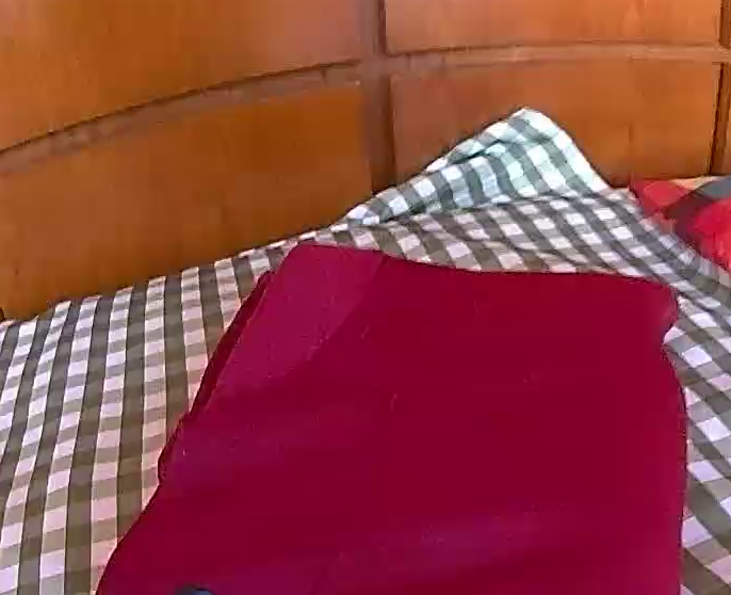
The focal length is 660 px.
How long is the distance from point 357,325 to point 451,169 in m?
0.349

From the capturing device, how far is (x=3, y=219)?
0.546 m

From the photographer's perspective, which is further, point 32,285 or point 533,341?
point 32,285

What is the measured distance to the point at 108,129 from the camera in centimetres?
54.1

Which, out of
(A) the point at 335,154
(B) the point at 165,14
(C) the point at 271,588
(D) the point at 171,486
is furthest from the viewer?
(A) the point at 335,154

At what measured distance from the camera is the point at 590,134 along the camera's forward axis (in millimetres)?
663

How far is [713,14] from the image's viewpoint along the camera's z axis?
622 millimetres

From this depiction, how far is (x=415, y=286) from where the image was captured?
345mm

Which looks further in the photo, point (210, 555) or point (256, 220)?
point (256, 220)

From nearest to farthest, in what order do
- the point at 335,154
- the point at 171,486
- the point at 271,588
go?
the point at 271,588, the point at 171,486, the point at 335,154

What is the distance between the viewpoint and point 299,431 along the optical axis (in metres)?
0.247

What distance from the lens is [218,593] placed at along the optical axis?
0.610 feet

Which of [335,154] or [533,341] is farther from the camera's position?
[335,154]

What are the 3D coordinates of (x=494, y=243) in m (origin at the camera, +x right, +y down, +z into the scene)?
(0.104, -0.045, 0.528)

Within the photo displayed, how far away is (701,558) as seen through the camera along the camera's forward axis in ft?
0.800

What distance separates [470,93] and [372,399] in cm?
43.6

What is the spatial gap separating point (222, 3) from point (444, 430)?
44.0 centimetres

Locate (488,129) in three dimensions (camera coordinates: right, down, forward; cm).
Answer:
(11.5, -16.6, 61.8)

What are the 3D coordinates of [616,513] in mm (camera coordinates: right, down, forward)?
(89, 76, 211)

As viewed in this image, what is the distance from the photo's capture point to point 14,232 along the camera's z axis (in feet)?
1.818

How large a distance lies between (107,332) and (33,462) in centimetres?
14.0

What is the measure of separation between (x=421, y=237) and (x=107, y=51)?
1.059ft

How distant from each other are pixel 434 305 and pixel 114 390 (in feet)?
0.719
